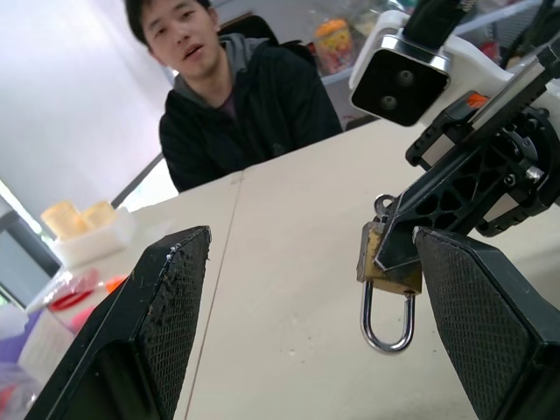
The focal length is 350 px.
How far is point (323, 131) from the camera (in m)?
0.899
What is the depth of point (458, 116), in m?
0.141
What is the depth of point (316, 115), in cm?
89.3
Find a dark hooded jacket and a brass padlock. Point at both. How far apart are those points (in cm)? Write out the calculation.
Dark hooded jacket: at (284, 111), depth ≈ 88.2 cm
Brass padlock: at (403, 280), depth ≈ 11.5 cm
Difference in the image plane ≈ 28.4 cm
Depth difference = 88.2 - 11.5 = 76.7 cm
Distance = √(difference in the image plane² + depth difference²) = √(28.4² + 76.7²) = 81.8 cm
